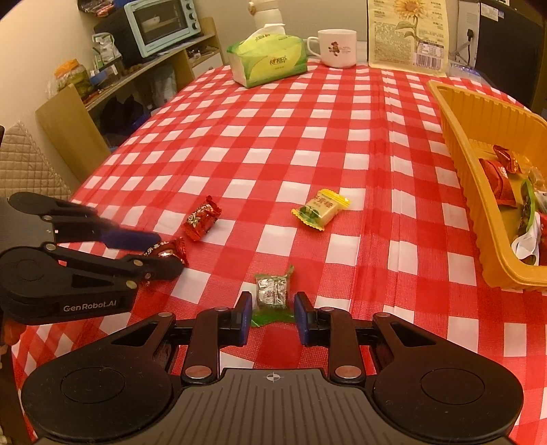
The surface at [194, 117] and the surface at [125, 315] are 34.7 cm apart.
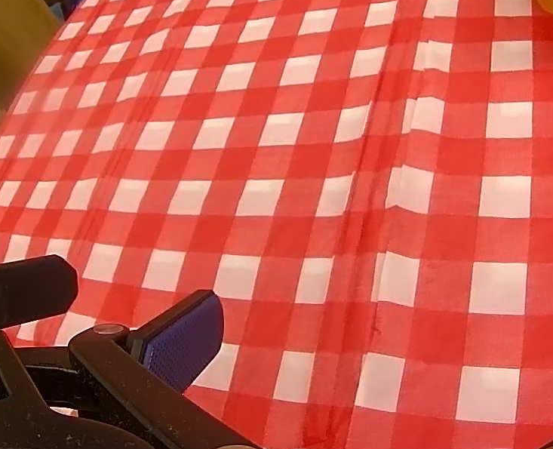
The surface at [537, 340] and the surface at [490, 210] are 8.0 cm apart.
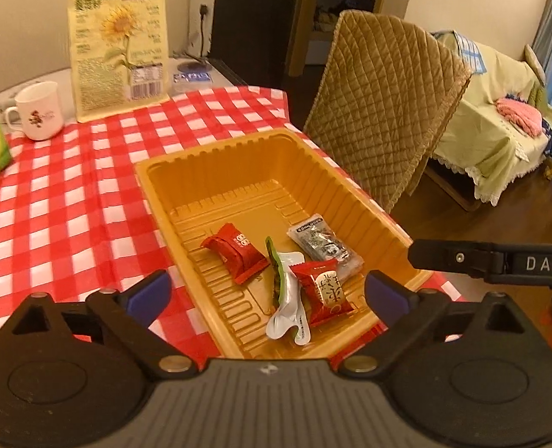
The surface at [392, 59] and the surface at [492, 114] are 195.0 cm apart.
